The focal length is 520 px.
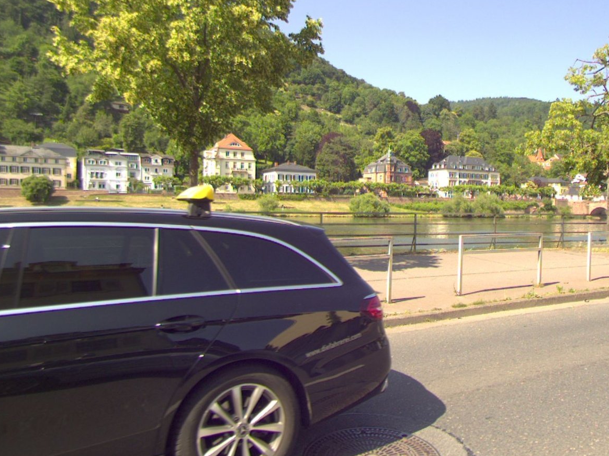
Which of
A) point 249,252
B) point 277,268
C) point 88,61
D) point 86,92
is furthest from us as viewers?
point 86,92

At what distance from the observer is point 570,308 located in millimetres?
7406

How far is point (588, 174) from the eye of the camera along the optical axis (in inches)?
624

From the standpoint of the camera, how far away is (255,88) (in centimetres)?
1124

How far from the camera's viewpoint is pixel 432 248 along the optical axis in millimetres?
13692

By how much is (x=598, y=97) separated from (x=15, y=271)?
17.0 meters

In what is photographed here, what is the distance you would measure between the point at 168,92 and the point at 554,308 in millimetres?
7423

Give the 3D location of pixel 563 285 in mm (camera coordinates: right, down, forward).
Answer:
(4531, 986, 8593)

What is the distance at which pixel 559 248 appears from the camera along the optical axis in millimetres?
13917

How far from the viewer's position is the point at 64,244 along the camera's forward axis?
2570mm

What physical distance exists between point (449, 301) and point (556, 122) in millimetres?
12017

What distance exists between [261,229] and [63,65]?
768 cm

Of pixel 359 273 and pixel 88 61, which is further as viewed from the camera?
pixel 88 61

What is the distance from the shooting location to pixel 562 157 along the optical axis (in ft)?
52.2

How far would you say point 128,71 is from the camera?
33.0 ft

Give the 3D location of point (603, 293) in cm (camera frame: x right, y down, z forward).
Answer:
(531, 114, 865)

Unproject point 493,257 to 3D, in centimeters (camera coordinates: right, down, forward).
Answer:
(455, 69, 1200)

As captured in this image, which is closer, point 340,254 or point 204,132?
point 340,254

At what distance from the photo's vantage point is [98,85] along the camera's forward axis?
983 cm

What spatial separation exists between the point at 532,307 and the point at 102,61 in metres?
7.59

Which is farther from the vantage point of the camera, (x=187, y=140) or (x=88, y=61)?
(x=187, y=140)

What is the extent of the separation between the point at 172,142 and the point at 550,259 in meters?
9.21

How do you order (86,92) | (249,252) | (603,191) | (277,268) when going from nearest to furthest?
(249,252), (277,268), (86,92), (603,191)
